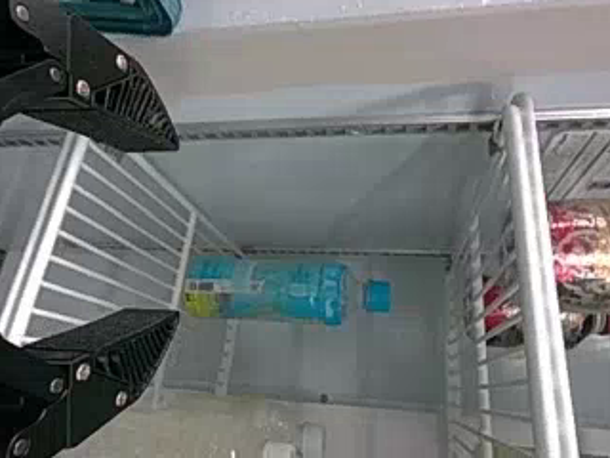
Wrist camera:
Of the point at (414, 338) and the top shelf at pixel (532, 277), is the latter farther from the camera?
A. No
B. Yes
A
For this image, is the camera closer to the point at (344, 54) or not, when compared with the blue-capped bottle at pixel (264, 291)?
A. Yes
B. No
A
At what distance from the camera does the point at (281, 394) appear?
A. 543 mm
B. 279 mm
A
If I'm looking through this camera, how far away is the point at (408, 92)?
A. 255 mm
B. 127 mm
A
